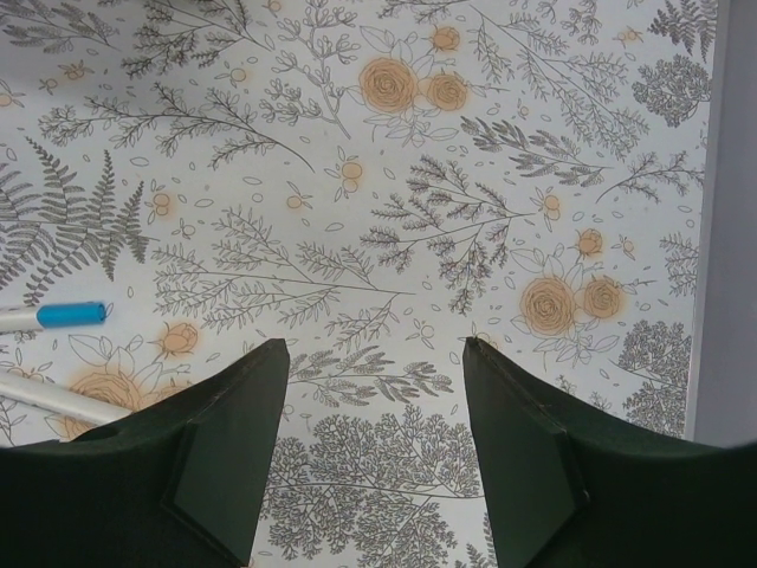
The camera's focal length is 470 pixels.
Tell me the distance from the camera to the blue-capped pen. Answer in a sentence.
That's 0.248 meters.
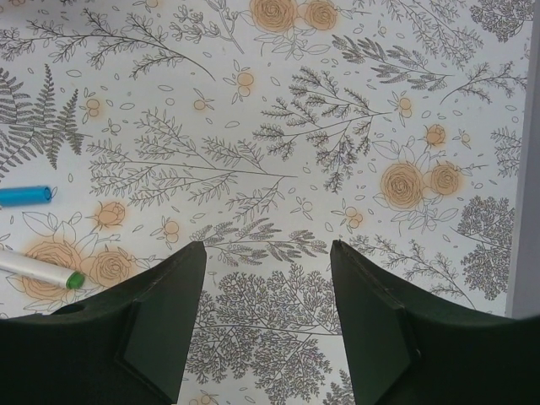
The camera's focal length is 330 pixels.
Tell me the distance from the camera to the blue pen cap. Answer in a sentence.
That's 0.226 meters.
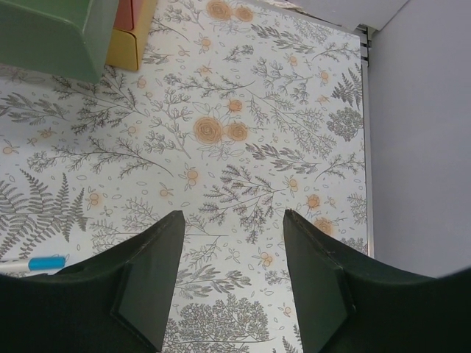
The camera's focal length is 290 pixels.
Tell me the distance from the camera to the blue pen cap. Answer in a sentence.
That's 0.292 meters.
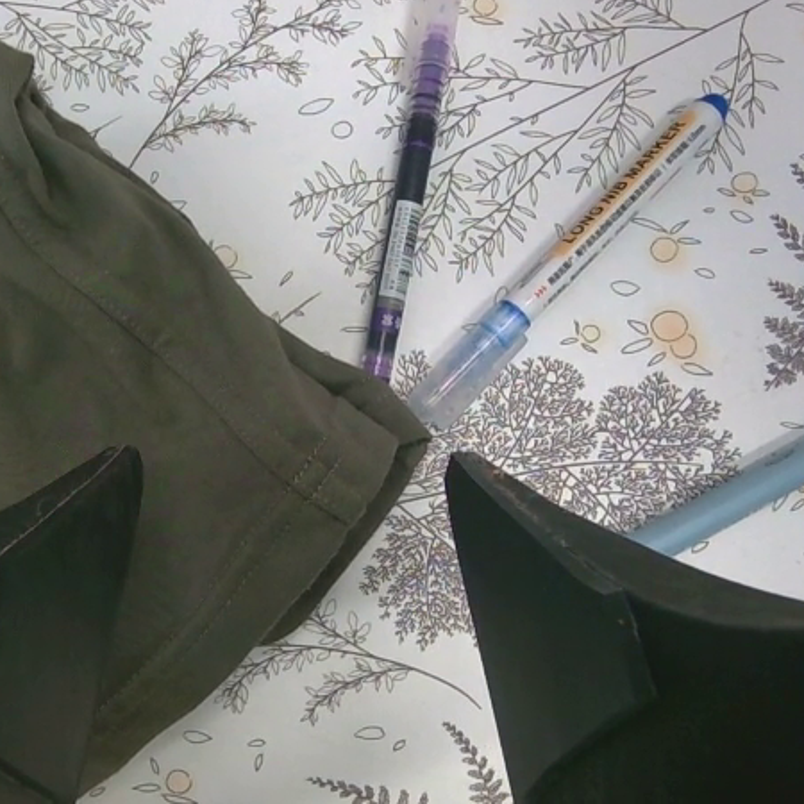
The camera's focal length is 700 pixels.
Tell me the distance from the camera to the purple pen. Answer in a sentence.
That's 0.216 meters.
